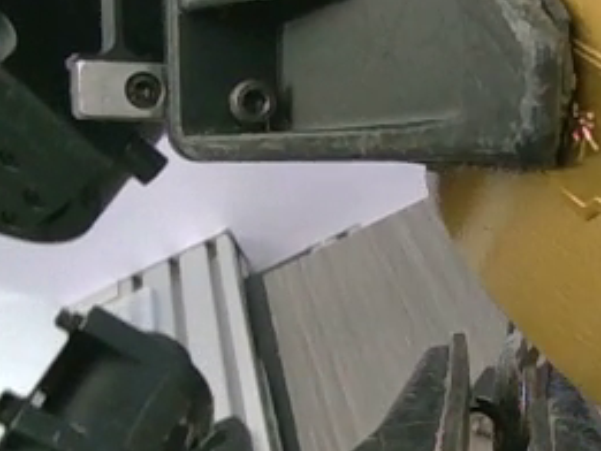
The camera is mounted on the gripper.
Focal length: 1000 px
Q: How far back is point (x=381, y=396) relative to point (x=581, y=51), as seen by the camera?
A: about 18 in
Q: From where this photo was taken, how far away is point (x=493, y=320)?
A: about 22 in
Q: Give me the range from the camera to point (x=542, y=410).
A: about 5 in
Q: How far is point (x=583, y=146) from where the picture was taken?
A: about 4 in
Q: Let me know the depth of point (x=12, y=297).
A: about 17 in
Q: Camera distance of point (x=542, y=180)?
A: about 4 in
